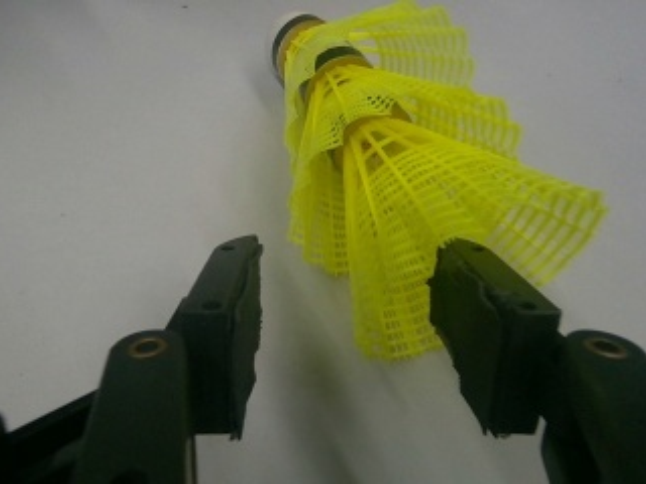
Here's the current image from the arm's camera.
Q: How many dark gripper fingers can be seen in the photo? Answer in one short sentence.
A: There are two dark gripper fingers.
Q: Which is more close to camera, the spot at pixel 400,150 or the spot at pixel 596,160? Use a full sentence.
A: The spot at pixel 400,150 and the spot at pixel 596,160 differ in depth, and the closer of them is the spot at pixel 400,150.
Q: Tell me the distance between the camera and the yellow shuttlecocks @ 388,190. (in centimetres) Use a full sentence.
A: The picture puts the yellow shuttlecocks @ 388,190 at a depth of 10.3 cm.
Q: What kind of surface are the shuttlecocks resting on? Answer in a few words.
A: A plain, whitish-grey surface
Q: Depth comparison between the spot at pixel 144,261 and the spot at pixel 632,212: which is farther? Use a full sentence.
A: Looking at the spot at pixel 144,261 and the spot at pixel 632,212, the one further back is the spot at pixel 632,212.
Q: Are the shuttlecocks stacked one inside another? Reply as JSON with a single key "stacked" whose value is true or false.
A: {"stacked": true}
